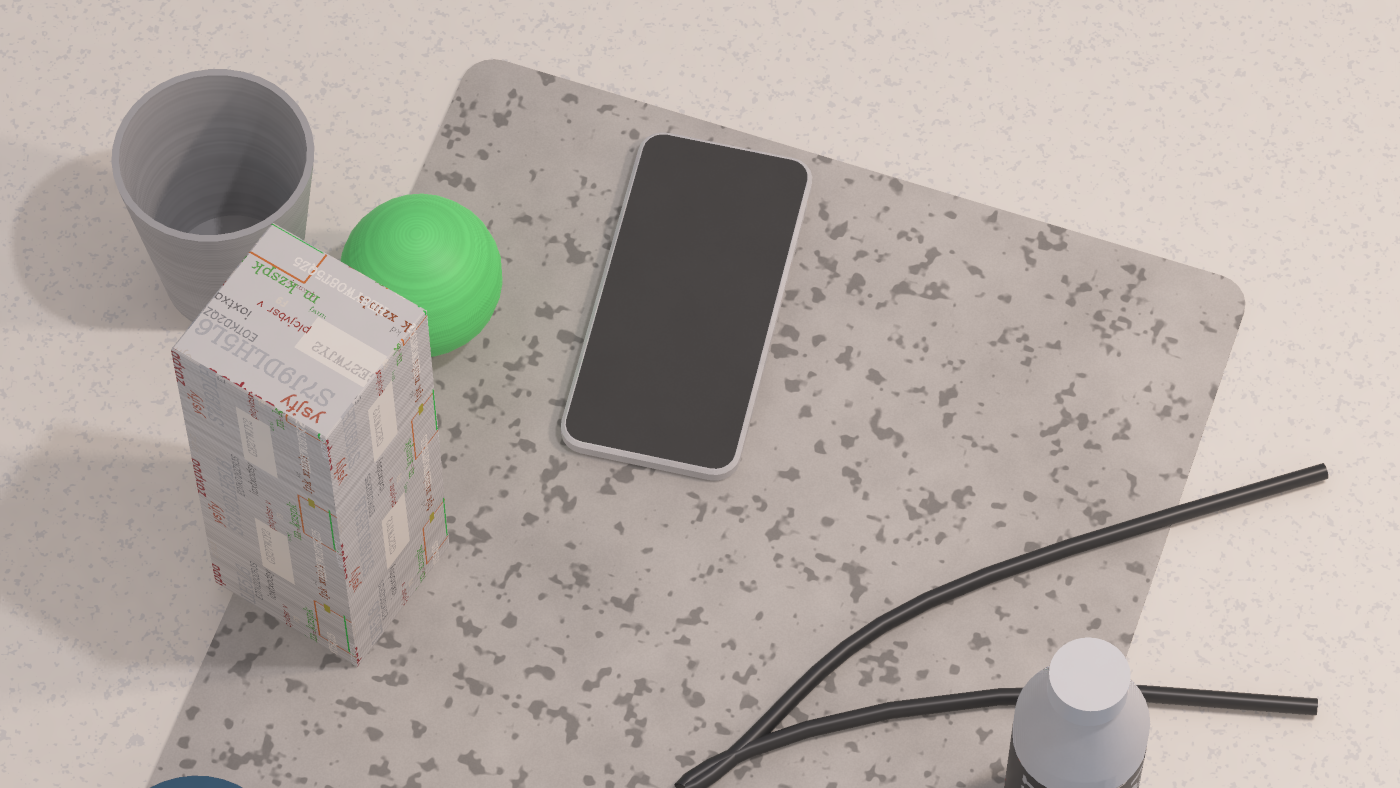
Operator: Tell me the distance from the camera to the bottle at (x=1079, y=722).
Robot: It's about 1.79 meters away.
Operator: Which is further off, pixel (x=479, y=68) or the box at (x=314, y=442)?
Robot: Probably pixel (x=479, y=68).
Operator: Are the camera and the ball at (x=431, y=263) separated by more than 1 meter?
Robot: Yep.
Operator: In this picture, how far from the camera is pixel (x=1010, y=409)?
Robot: Roughly 1.99 meters.
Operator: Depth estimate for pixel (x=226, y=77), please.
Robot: About 1.95 meters from the camera.
